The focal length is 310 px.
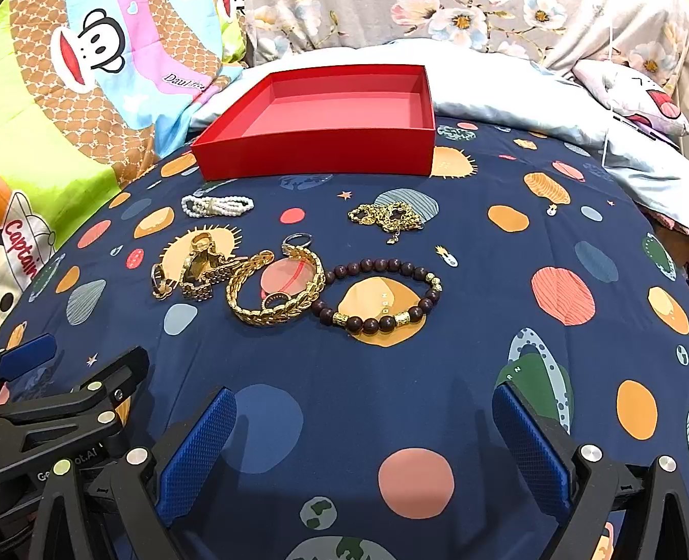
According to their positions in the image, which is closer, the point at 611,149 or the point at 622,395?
the point at 622,395

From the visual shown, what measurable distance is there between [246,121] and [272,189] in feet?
0.608

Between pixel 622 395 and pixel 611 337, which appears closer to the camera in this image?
pixel 622 395

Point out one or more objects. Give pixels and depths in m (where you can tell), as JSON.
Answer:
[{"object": "dark bead bracelet", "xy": [378, 296]}, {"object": "pale blue pillow", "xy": [541, 95], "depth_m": 0.543}, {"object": "gold watch", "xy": [201, 266], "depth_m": 0.202}, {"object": "empty red box", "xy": [323, 126]}, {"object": "pearl bracelet", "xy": [217, 206]}, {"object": "gold chain bangle", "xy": [276, 289]}]

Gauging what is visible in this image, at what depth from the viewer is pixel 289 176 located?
0.933 ft

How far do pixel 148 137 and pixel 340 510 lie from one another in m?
0.577

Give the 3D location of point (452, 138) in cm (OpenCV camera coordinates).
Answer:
(13.1, -17.9, 34.9)

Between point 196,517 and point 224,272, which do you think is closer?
point 196,517

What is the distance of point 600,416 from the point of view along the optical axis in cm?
10.4

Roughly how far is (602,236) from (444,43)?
3.574ft

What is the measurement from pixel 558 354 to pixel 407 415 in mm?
86

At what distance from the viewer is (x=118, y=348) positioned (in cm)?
15.9

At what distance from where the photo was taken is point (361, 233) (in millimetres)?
216

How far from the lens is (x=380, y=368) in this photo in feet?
0.462

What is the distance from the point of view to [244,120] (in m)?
0.372

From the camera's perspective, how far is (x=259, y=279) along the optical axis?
0.192m

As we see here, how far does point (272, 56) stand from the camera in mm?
1026

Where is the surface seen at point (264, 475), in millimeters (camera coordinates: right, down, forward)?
(-34, 79, 108)
